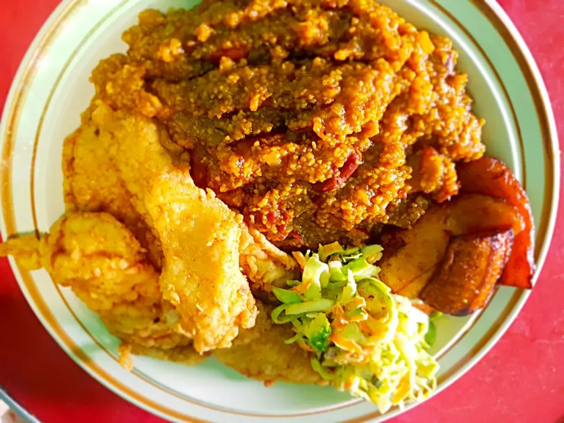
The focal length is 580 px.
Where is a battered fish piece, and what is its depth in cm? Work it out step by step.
Pixel: (200, 261)
Endpoints: (173, 171), (226, 346)
Span in the image = sqrt((226 - 173)^2 + (346 - 171)^2) = 183 px
True span: about 8.0 cm
Depth = focal length * true span / span in the image = 580 * 8.0 / 183 = 25.4 cm
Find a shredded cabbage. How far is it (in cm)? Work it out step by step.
Pixel: (359, 327)
Endpoints: (300, 255), (422, 399)
Span in the image = sqrt((422 - 300)^2 + (399 - 255)^2) = 189 px
True span: about 8.9 cm
Depth = focal length * true span / span in the image = 580 * 8.9 / 189 = 27.3 cm
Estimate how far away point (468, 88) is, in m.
0.252
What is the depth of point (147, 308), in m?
0.275
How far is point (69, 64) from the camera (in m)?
0.256
